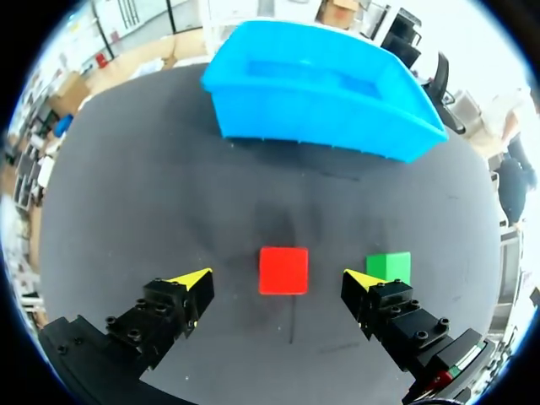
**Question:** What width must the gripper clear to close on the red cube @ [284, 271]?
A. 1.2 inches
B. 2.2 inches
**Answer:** A

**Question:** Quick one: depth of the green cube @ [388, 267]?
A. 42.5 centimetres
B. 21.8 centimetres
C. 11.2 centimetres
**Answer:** C

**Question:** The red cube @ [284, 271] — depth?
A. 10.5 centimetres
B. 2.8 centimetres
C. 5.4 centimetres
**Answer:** A

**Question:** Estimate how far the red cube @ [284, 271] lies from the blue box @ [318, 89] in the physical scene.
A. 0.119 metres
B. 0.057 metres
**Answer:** A

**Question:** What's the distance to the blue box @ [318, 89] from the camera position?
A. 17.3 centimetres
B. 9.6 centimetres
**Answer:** B

